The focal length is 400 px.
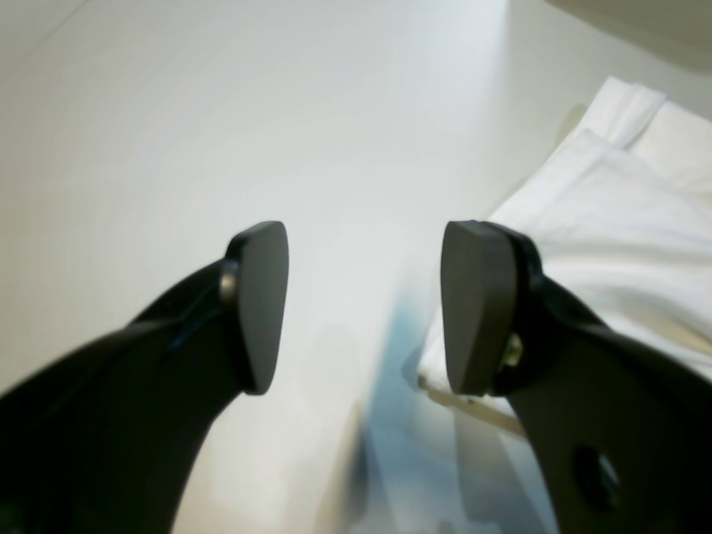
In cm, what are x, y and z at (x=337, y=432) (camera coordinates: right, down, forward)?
(-0.8, 7.6, 18.5)

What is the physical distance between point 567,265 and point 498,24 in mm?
198

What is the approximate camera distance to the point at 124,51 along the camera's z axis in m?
0.340

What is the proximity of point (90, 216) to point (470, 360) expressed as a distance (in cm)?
27.6

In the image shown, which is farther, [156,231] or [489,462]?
[156,231]

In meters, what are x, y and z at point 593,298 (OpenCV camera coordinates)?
(0.105, 0.014, 0.170)

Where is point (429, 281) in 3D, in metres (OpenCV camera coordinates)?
(0.039, 0.008, 0.207)

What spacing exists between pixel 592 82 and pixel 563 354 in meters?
0.238

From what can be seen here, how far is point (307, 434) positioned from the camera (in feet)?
0.614

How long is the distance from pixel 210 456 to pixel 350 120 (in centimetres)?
21.0

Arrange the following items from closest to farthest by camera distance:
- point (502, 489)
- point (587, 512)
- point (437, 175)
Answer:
point (587, 512), point (502, 489), point (437, 175)

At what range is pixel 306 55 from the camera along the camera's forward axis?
30.2 cm

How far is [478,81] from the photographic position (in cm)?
25.8

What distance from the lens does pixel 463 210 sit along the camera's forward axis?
221mm

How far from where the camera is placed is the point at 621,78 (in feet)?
0.777

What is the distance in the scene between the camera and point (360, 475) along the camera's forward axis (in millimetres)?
175

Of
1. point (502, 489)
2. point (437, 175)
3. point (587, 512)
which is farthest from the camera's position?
point (437, 175)

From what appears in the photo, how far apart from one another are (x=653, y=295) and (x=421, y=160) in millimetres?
139

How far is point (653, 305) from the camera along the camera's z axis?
0.161 meters

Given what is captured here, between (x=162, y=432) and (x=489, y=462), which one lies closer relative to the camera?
(x=162, y=432)

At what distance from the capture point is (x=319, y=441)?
7.28 inches

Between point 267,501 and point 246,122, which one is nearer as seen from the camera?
point 267,501

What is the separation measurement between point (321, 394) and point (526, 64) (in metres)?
0.239
